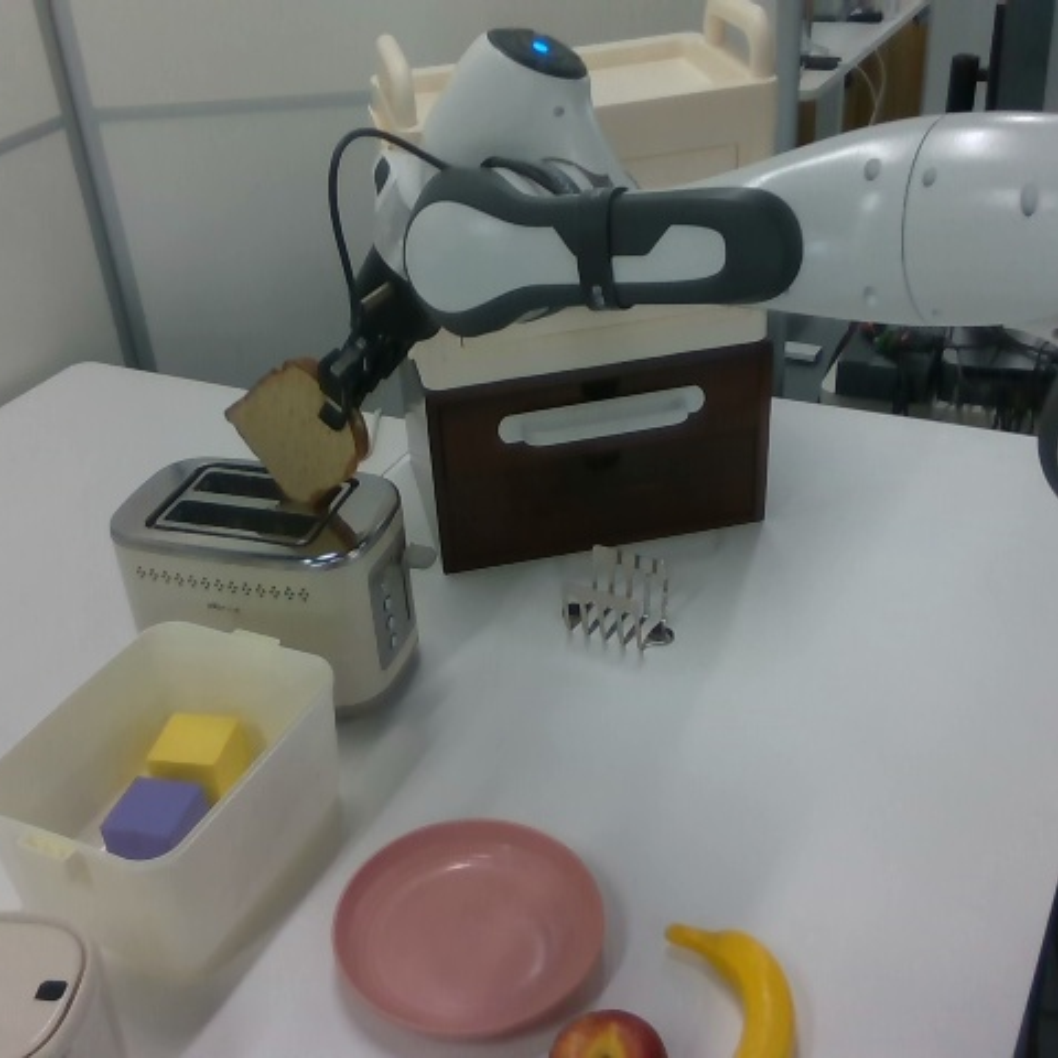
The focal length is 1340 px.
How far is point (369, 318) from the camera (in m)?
1.00
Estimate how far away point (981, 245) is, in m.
0.66
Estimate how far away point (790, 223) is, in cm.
70.2
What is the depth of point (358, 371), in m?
1.05
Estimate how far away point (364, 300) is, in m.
0.99
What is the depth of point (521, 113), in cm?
85.7
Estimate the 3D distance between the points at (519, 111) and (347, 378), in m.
0.24
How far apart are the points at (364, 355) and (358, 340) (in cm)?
1.3
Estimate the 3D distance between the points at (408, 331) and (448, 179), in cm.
20.0
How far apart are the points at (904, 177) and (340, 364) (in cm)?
45.5
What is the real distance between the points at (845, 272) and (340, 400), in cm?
44.6
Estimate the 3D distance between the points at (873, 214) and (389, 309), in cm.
39.6
